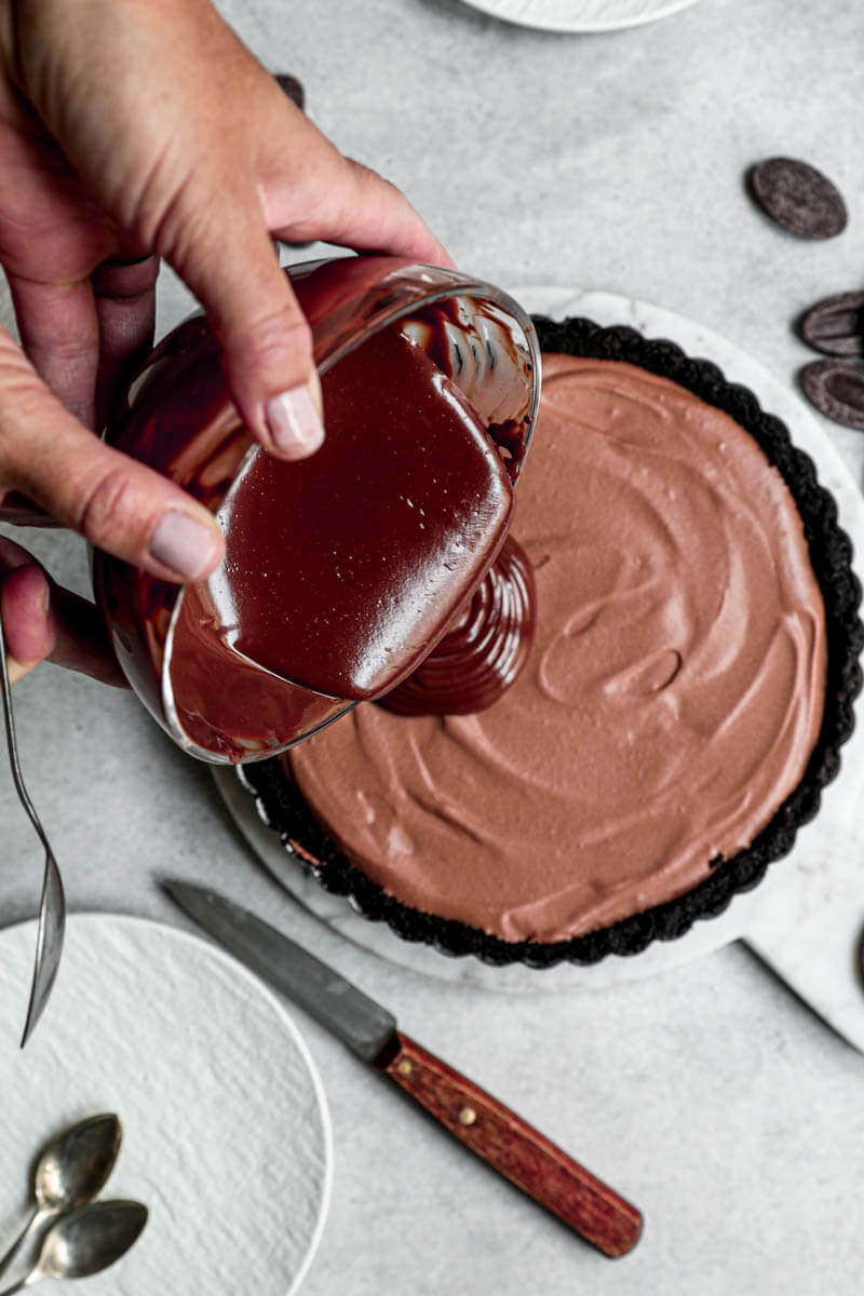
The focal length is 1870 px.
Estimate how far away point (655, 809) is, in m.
0.63
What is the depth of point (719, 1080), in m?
0.68
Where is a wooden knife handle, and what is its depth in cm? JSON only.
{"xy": [515, 1148], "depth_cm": 66.8}
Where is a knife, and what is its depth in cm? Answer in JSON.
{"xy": [419, 1075], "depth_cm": 66.9}
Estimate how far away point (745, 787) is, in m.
0.63
